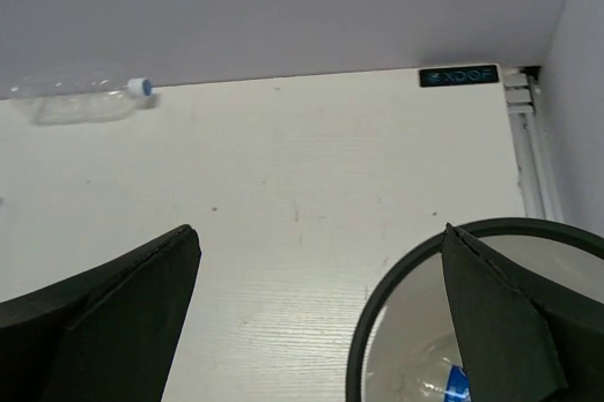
the bottle seen at (78, 92) observed depth (centimeters): 72.0
width across the bottle seen at (78, 92) (centimeters): 8.8
